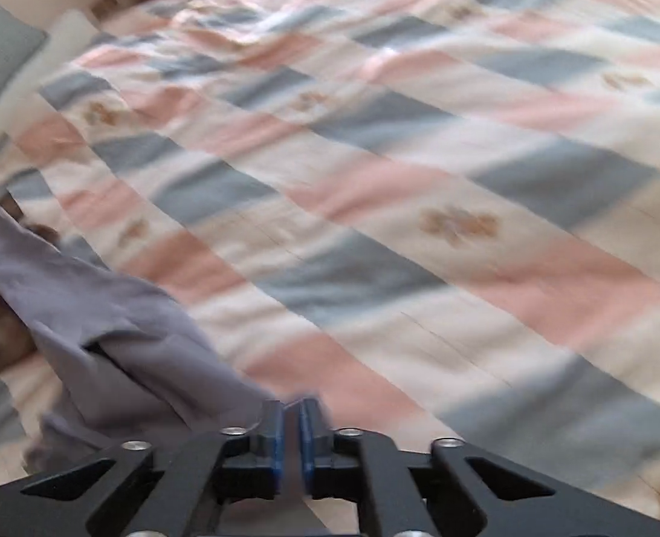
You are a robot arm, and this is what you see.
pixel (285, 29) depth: 88.8 cm
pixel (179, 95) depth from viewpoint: 84.4 cm
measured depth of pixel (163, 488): 6.7 cm
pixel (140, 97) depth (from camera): 82.8 cm
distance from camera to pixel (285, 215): 56.3 cm
